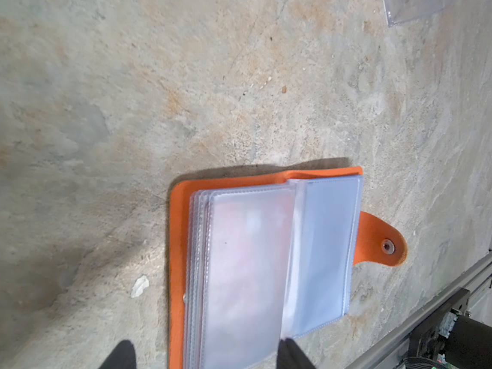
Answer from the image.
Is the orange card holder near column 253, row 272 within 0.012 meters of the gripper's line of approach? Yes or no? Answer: No.
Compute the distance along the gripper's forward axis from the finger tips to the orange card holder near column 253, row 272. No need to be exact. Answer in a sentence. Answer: Counting only the direction the gripper points, the orange card holder near column 253, row 272 is ahead of the jaw tips by 2 inches.
